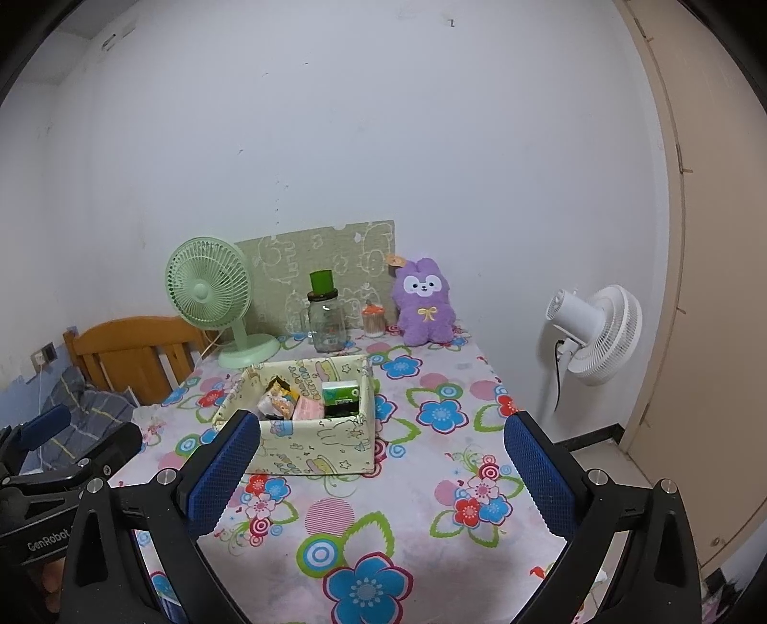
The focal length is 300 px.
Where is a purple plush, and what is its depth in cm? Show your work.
Location: (419, 293)
Edge pixels: (398, 307), (448, 297)
Size in the image = √((448 − 398)² + (307 − 297)²) = 51 px
Actual size ≈ 12.1 cm
Depth = focal length × actual size ÷ size in the image = 300 × 12.1 ÷ 51 = 71.2 cm
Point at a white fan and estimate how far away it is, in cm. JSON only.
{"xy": [603, 328], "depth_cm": 60.4}
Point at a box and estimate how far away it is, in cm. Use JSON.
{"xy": [329, 445], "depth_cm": 31.9}
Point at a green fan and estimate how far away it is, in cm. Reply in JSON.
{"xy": [209, 284], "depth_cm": 53.1}
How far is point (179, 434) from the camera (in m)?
0.42
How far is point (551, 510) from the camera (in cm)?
6.5
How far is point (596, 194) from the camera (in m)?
0.67
